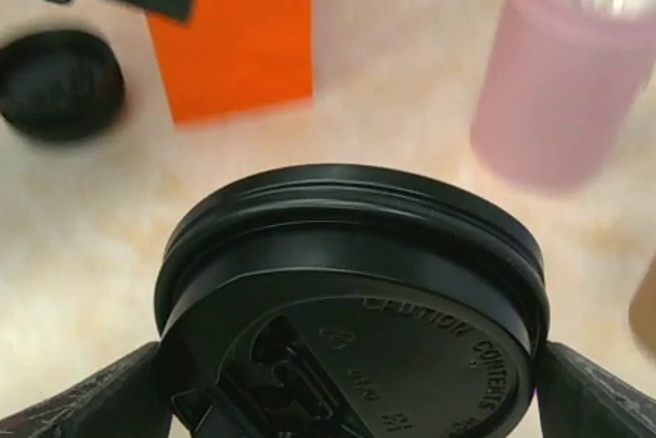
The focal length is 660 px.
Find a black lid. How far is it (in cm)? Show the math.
Location: (51, 75)
Edge pixels: (38, 33), (68, 139)
Span in the image = √((68 - 38)² + (139 - 33)²) = 110 px
Real span ≈ 8.0 cm
Depth = focal length × real span / span in the image = 660 × 8.0 / 110 = 48.0 cm
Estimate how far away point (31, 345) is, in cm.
40.4
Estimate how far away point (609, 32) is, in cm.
37.8
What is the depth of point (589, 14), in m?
0.372
